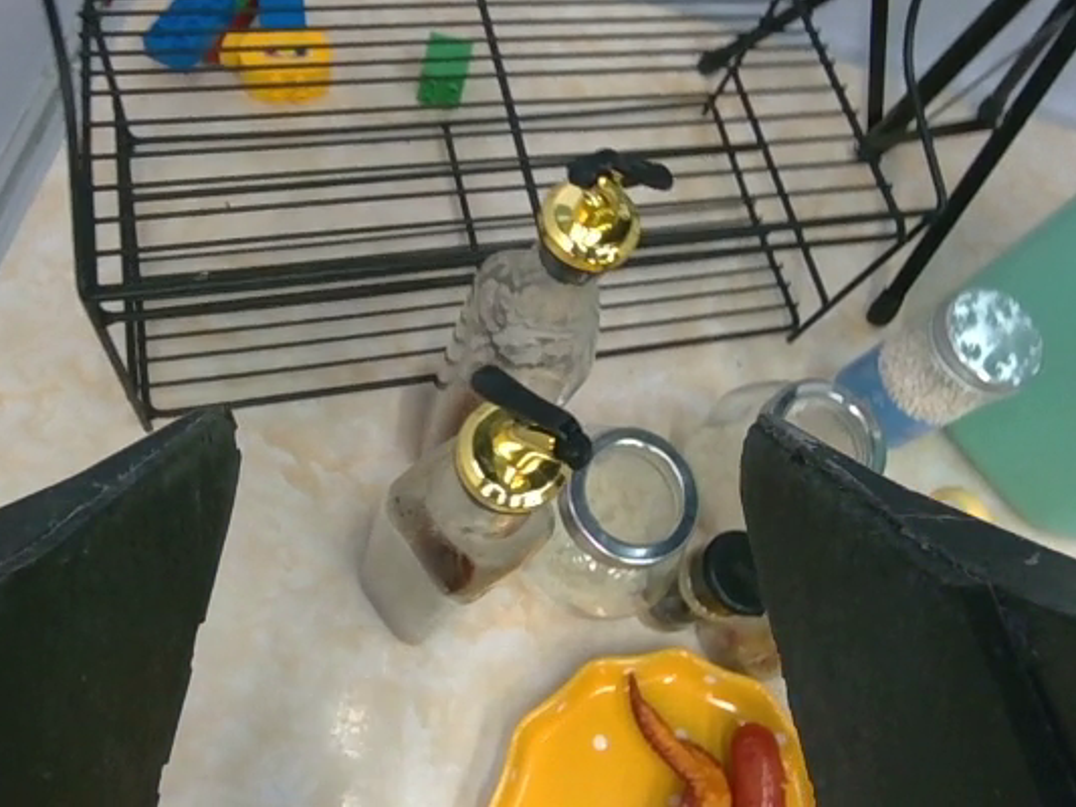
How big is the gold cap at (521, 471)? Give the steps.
True span ≈ 3.3 cm
Opposite edges: (458, 438), (558, 490)
Apparent span = √((558 - 458)² + (490 - 438)²) = 113 px
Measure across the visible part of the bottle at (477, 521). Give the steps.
True span ≈ 5.2 cm
Opposite edges: (410, 471), (526, 557)
Apparent span = √((526 - 410)² + (557 - 471)²) = 144 px
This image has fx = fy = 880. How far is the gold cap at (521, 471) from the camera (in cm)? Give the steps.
Depth = focal length × true span / apparent span = 880 × 3.3 / 113 = 25.7 cm
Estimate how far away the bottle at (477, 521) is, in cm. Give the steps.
Depth = focal length × true span / apparent span = 880 × 5.2 / 144 = 31.8 cm
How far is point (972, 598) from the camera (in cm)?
7.8
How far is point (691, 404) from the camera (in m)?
0.572
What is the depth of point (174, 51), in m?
0.574
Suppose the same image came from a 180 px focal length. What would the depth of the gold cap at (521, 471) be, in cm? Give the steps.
Depth = focal length × true span / apparent span = 180 × 3.3 / 113 = 5.3 cm
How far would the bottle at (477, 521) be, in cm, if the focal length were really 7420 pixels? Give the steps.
Depth = focal length × true span / apparent span = 7420 × 5.2 / 144 = 267.9 cm
